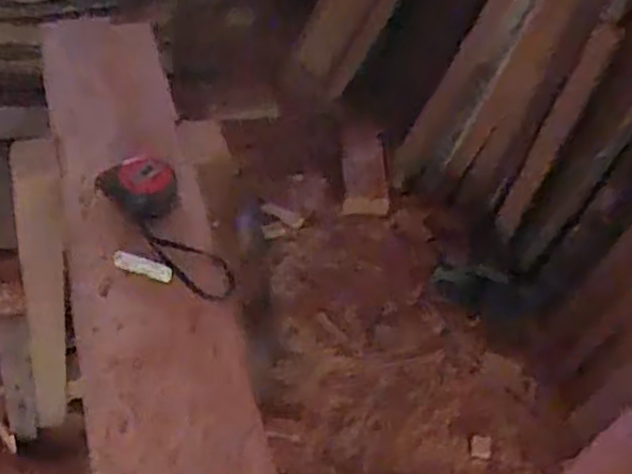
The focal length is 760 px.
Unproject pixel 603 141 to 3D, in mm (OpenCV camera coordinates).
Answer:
(520, -169, 1547)

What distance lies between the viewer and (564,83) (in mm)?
1596

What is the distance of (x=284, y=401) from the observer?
1542 millimetres

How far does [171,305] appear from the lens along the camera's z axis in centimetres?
69.1

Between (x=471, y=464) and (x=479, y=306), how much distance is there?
35.9cm

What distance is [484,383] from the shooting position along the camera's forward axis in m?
1.575

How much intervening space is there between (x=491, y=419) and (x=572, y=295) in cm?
32.2

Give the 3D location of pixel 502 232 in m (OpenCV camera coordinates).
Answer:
(0.447, -0.004, 1.995)

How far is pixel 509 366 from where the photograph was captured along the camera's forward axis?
1.588 meters

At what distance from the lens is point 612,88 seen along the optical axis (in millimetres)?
1478

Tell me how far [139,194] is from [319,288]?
3.317ft

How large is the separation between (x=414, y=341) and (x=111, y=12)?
117.0 cm

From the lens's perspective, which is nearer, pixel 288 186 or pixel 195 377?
pixel 195 377

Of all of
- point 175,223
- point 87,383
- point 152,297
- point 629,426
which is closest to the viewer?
point 629,426

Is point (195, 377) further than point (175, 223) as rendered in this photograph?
No

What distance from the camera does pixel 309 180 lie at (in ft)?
6.417

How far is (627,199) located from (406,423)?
0.597 metres

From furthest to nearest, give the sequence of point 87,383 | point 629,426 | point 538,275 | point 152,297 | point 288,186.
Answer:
1. point 288,186
2. point 538,275
3. point 152,297
4. point 87,383
5. point 629,426

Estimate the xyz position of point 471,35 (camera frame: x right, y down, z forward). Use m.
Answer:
(0.331, -0.438, 1.824)

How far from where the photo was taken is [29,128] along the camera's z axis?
1.809 meters

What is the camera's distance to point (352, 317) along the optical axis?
1.702 metres

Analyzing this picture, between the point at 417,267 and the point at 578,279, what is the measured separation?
0.347m
